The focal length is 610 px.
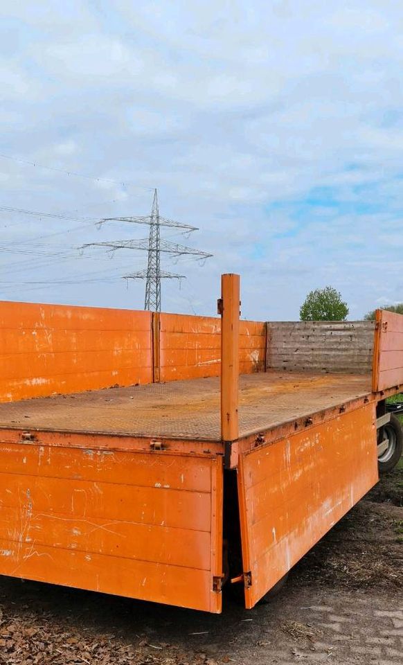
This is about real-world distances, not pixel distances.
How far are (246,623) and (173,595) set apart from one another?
89 centimetres

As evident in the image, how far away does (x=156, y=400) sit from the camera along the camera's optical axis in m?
5.23

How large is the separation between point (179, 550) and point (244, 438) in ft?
2.03

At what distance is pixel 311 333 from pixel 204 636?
19.8 ft

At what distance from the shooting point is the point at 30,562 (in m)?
3.26

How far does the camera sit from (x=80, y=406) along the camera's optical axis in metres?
4.58

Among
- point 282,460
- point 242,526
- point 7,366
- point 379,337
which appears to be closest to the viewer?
point 242,526

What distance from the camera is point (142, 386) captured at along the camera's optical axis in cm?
654

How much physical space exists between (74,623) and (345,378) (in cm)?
512

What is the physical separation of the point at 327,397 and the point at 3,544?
9.59ft

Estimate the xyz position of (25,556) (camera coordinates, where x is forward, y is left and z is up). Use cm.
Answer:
(326, 95, -121)

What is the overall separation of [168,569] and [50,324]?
9.44 ft

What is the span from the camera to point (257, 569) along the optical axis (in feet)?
9.75

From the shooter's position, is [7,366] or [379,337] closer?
[7,366]

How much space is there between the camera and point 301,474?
12.1 feet

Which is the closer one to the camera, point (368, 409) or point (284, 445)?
point (284, 445)

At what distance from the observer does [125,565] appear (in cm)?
303

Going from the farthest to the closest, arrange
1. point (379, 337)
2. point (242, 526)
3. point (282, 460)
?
point (379, 337) > point (282, 460) > point (242, 526)

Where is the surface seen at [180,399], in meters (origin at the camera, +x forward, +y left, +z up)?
(5.27, 0.18, -0.58)

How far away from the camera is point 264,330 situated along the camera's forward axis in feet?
30.7

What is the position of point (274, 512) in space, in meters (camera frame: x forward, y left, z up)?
(3.24, -0.39, -0.96)

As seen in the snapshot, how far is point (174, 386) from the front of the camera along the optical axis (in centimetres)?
651
